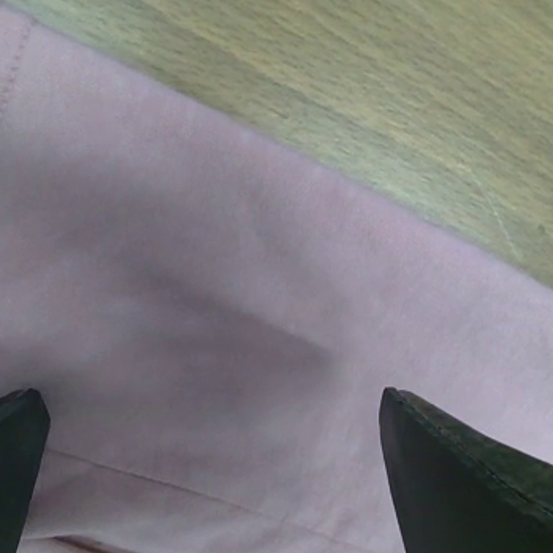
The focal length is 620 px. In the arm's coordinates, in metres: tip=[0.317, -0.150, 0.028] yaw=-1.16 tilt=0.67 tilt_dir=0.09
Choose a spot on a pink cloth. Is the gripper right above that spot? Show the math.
Pink cloth: pixel (61, 228)
Spot straight below the gripper: (199, 385)
Error right in the picture ~ -0.032 m
Error up in the picture ~ 0.041 m
Picture right, in the arm's axes = (cos(yaw), sin(yaw)) = (cos(-1.16), sin(-1.16)) = (0.399, -0.917)
Picture up, in the arm's axes = (-sin(yaw), cos(yaw)) = (0.917, 0.399)
Move = error right * picture right + error up * picture up = -0.032 * (0.399, -0.917) + 0.041 * (0.917, 0.399) = (0.025, 0.046) m
Target = tip + move = (0.317, -0.150) + (0.025, 0.046) = (0.342, -0.104) m
Distance to move = sqrt(0.025**2 + 0.046**2) = 0.052 m
Lined up (within 0.02 m)? 0.052 >= 0.02, so no
